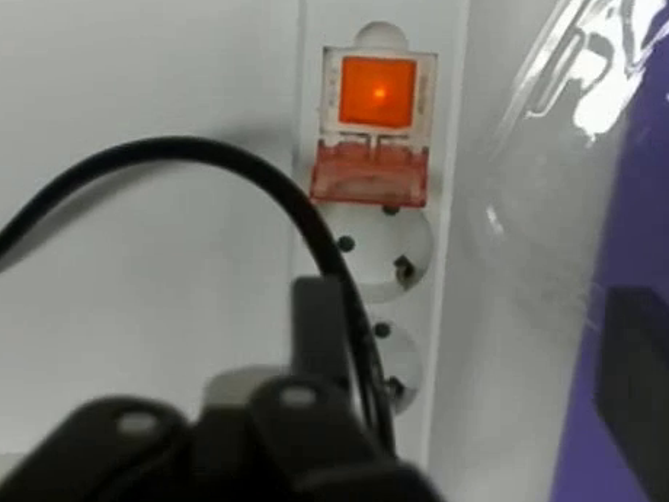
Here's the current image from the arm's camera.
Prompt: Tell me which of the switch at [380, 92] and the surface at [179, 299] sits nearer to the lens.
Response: The switch at [380, 92]

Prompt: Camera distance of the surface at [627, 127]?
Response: 35.0 centimetres

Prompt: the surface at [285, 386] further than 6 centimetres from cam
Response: Yep

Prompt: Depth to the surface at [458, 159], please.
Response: 35.7 centimetres

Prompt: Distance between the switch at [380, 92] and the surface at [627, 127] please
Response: 9.0 centimetres

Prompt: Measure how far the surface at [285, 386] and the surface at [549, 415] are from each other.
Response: 27.4 centimetres

